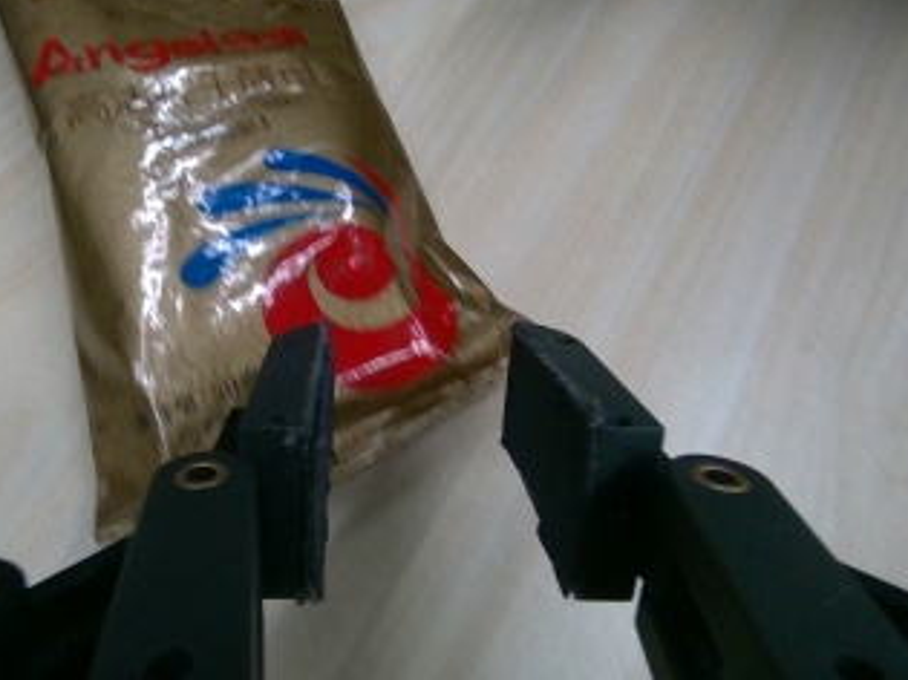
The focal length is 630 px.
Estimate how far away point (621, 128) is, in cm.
18.3
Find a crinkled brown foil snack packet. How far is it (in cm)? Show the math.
Position in the image: (249, 229)
Endpoints: (69, 260), (420, 189)
Span in the image = √((420 - 69)² + (260 - 189)²) = 358 px
Physical span ≈ 8.2 cm
Depth = focal length · physical span / span in the image = 630 · 8.2 / 358 = 14.4 cm
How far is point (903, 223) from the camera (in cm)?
17.4
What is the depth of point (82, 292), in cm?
13.3
